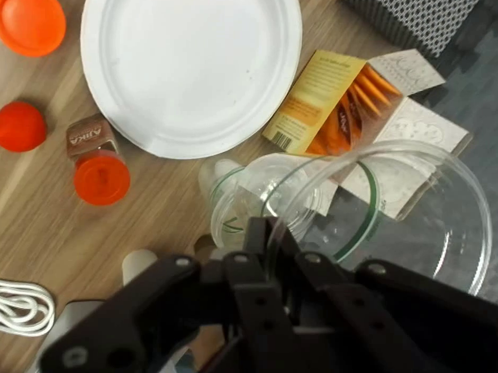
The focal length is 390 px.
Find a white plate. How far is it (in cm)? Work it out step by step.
Position in the image: (189, 56)
Opposite edges: (86, 77), (293, 77)
Size in pixels = 293 − 86 = 207 px
Physical size ≈ 21.3 cm
Depth = focal length × physical size / size in pixels = 390 × 21.3 / 207 = 40.1 cm
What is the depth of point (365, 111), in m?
0.390
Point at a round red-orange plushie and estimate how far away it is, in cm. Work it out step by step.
Position in the image: (20, 129)
Opposite edges: (19, 101), (19, 151)
Size in pixels = 151 − 101 = 50 px
Physical size ≈ 4.4 cm
Depth = focal length × physical size / size in pixels = 390 × 4.4 / 50 = 34.3 cm
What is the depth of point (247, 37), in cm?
39.8
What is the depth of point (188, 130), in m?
0.418
